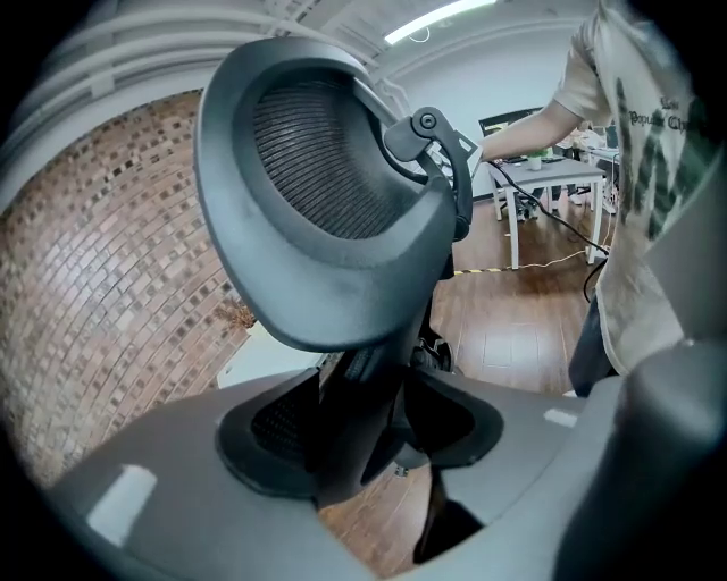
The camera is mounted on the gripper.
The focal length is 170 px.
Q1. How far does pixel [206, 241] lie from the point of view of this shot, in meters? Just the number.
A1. 0.675

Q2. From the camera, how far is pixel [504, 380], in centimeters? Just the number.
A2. 71.5

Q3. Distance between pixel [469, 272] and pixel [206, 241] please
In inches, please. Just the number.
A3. 77.3

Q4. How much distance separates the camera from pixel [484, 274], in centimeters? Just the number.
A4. 135.3

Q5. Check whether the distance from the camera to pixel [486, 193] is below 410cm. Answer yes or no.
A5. Yes

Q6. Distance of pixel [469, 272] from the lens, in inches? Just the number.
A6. 57.4

